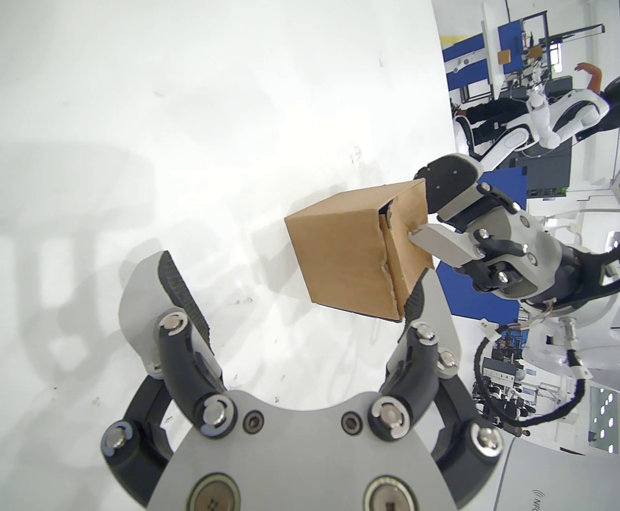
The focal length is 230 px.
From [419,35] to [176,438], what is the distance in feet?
1.912

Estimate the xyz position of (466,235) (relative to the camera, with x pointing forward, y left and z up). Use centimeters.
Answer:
(16.9, -12.3, 2.0)

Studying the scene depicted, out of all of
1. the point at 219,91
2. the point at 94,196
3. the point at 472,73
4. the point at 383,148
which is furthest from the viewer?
the point at 472,73

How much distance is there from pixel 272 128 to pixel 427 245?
0.472ft

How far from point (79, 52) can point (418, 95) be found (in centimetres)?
41.9

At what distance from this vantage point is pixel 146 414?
7.3 centimetres

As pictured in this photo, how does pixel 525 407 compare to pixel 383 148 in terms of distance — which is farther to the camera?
pixel 525 407

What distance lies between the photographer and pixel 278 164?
0.175 meters

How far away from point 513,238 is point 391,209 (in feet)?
0.381

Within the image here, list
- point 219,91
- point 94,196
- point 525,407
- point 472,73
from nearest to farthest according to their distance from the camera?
point 94,196 → point 219,91 → point 472,73 → point 525,407

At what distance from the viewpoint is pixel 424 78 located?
365mm

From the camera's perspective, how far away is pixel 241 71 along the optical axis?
0.487 feet

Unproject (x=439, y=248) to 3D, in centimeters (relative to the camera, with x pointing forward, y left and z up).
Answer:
(16.9, -10.2, 0.9)

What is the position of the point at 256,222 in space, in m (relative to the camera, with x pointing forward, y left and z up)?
(0.166, 0.032, 0.028)

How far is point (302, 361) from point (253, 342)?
61 millimetres

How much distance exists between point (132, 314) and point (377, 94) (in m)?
0.324

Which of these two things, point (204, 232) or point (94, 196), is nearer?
point (94, 196)

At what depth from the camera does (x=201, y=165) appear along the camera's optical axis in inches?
5.34

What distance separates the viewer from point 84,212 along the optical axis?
0.328 feet

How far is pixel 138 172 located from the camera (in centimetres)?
11.4

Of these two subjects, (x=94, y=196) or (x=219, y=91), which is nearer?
(x=94, y=196)

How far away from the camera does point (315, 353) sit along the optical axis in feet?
0.722

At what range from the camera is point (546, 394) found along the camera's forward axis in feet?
12.818
